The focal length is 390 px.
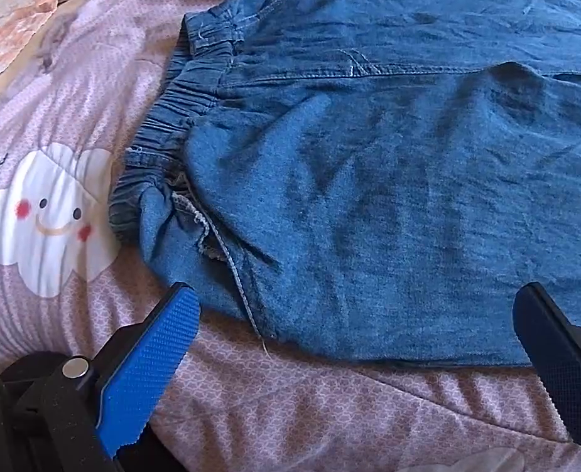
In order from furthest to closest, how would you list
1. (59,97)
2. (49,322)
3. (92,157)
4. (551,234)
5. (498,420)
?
(59,97) > (92,157) > (49,322) > (551,234) > (498,420)

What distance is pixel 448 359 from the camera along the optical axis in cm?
15.7

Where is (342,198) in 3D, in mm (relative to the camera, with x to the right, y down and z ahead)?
(26, -19, 192)

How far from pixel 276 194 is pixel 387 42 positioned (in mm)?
155

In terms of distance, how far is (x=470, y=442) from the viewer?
6.21 inches

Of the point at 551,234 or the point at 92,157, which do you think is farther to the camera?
the point at 92,157

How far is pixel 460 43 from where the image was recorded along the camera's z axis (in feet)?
0.813

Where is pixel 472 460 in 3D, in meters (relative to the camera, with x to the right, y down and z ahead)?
(0.086, 0.120, 0.159)

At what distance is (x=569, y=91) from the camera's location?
0.195 m

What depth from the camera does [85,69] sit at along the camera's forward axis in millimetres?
289

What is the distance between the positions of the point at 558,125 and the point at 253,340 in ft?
0.742

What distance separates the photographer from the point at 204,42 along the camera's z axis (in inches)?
10.62

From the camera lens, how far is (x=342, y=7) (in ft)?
0.888

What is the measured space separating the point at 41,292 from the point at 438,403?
0.770ft

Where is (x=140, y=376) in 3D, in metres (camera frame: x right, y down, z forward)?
(-0.036, 0.034, 0.083)

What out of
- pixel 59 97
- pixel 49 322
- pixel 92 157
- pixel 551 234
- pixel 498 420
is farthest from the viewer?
pixel 59 97

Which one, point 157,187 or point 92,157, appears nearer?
point 157,187

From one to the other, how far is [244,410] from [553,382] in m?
0.141

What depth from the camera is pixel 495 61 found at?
23.4 cm

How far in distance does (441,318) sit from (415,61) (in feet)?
0.573

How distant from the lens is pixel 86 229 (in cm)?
21.5

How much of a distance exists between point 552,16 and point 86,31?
0.482 metres

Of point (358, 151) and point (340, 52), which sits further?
point (340, 52)
